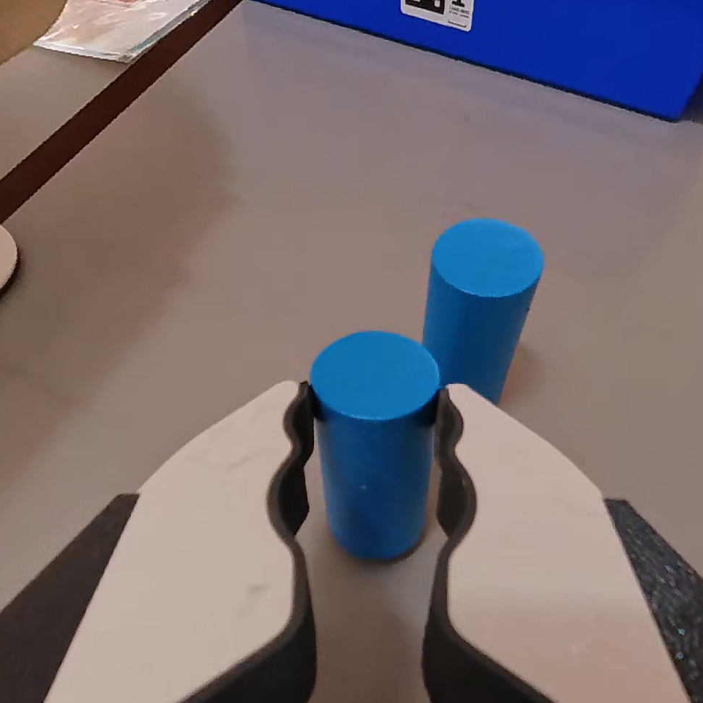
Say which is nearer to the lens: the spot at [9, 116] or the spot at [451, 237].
spot at [451, 237]
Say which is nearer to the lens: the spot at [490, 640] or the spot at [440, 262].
spot at [490, 640]
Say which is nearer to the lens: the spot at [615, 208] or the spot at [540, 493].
spot at [540, 493]
